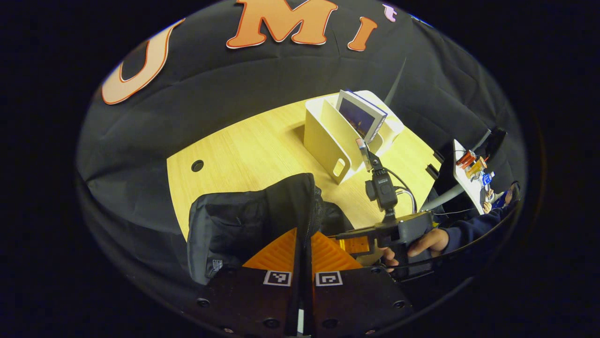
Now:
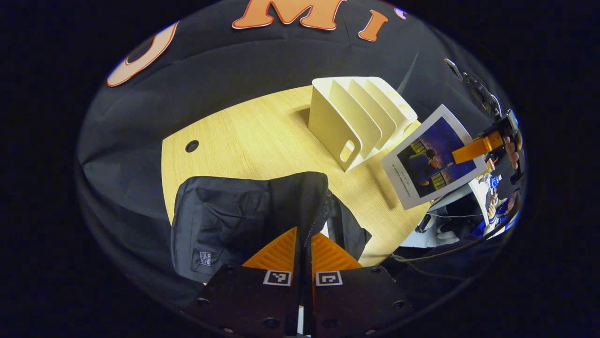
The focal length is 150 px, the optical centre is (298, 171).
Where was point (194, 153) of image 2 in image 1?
[200, 172]
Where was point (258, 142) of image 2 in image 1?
[258, 160]
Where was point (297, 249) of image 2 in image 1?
on the gripper
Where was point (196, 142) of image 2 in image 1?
[200, 162]
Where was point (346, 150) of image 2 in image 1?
[339, 165]
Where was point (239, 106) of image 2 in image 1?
[238, 125]
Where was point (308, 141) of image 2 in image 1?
[304, 158]
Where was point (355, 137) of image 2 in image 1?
[344, 156]
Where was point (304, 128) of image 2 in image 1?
[300, 146]
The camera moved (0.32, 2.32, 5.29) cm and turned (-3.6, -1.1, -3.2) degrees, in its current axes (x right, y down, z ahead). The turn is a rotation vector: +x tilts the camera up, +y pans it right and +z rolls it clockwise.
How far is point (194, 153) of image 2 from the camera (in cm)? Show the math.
In image 1: (200, 172)
Lens distortion: too large to triangulate
Estimated depth ≈ 40.8 cm
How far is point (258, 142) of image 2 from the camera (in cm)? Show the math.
In image 1: (258, 160)
Lens distortion: too large to triangulate
Estimated depth ≈ 44.4 cm
